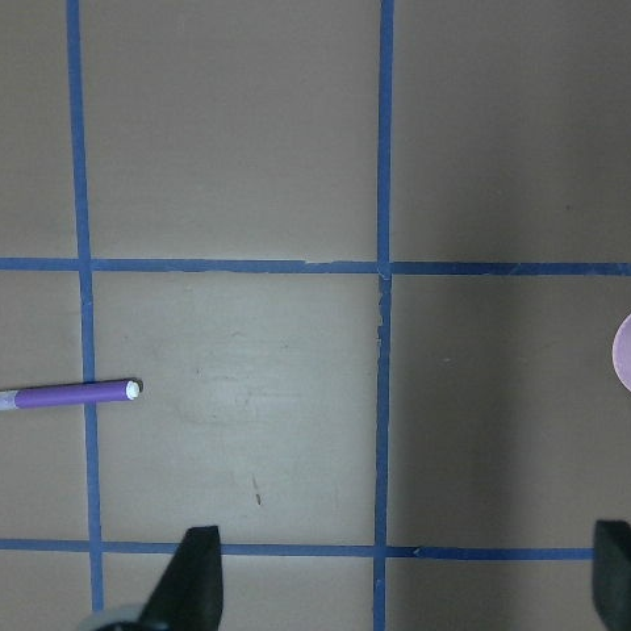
### Which direction, left or right, aligns the end effector with the purple pen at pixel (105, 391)? Format: JSON
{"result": "left"}

### From this vantage point, how far off is the purple pen in meters? Round it. Format: JSON
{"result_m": 0.49}

